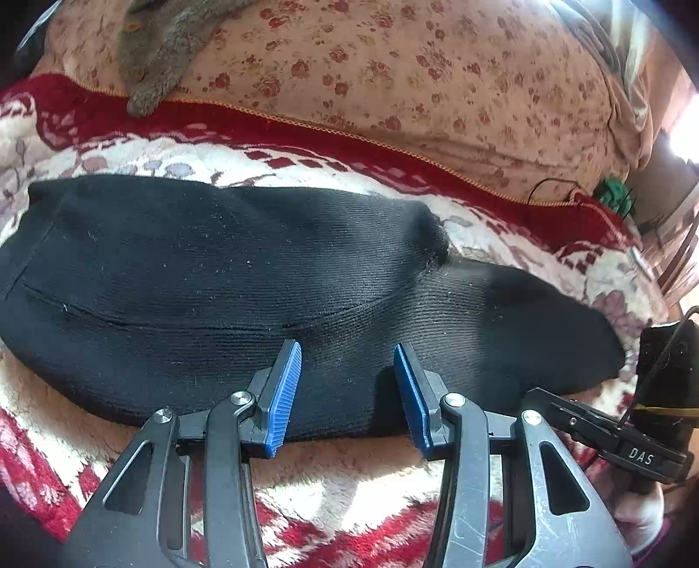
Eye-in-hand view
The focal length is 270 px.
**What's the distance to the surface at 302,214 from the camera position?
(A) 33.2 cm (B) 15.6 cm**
B

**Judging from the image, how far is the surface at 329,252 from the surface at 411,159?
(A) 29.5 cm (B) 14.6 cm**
A

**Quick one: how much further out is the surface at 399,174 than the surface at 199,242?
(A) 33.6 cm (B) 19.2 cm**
B

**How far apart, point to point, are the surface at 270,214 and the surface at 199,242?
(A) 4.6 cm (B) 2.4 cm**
A

